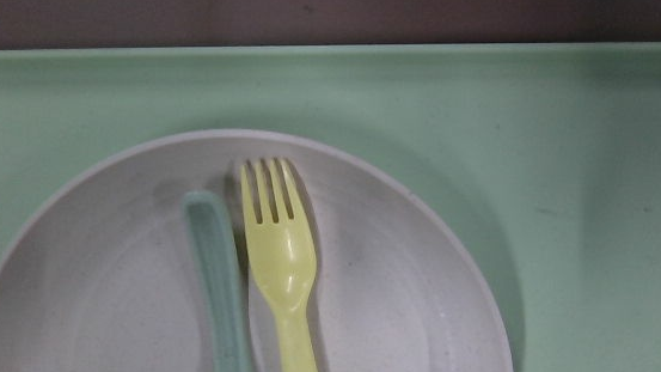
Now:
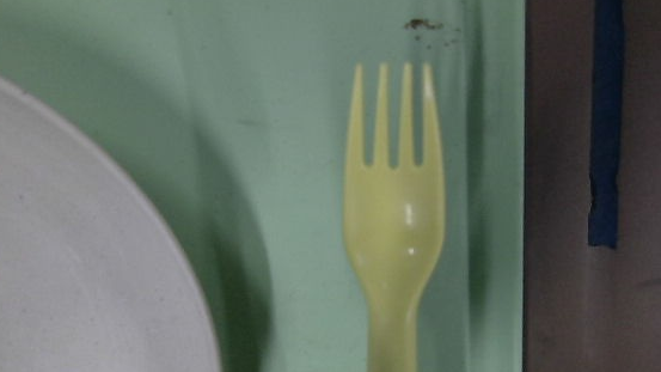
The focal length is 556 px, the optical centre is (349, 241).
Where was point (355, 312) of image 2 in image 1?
[609, 370]
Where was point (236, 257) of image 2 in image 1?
[519, 318]
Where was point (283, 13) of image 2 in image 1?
[580, 131]
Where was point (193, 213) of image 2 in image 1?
[490, 280]
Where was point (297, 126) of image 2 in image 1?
[580, 216]
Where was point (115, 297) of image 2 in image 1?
[425, 344]
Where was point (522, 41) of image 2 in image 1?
out of view
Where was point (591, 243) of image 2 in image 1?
out of view
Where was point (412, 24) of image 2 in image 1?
out of view
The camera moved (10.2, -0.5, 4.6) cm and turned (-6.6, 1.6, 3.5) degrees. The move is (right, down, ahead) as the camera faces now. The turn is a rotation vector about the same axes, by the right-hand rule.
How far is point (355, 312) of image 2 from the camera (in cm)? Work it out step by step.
Same point in image 1: (609, 370)
Lens distortion: small
Corrected for the turn = (609, 370) rotated by (6.6, -1.6, -3.5) degrees = (591, 288)
Disparity in x = 591 − 355 = 236 px
Pixels from centre = 591 − 349 = 242 px
Depth = (focal length × move right − pixels from centre × move ahead) ÷ disparity = (556 × 10.2 − 242 × 4.6) ÷ 236 = (5671.2 − 1113.2) ÷ 236 = 4558 ÷ 236 = 19.3 cm
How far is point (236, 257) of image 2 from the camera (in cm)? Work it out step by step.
Same point in image 1: (519, 318)
Lens distortion: small
Corrected for the turn = (519, 318) rotated by (6.6, -1.6, -3.5) degrees = (503, 243)
Disparity in x = 503 − 236 = 267 px
Pixels from centre = 503 − 349 = 154 px
Depth = (focal length × move right − pixels from centre × move ahead) ÷ disparity = (556 × 10.2 − 154 × 4.6) ÷ 267 = (5671.2 − 708.4) ÷ 267 = 4962.8 ÷ 267 = 18.6 cm
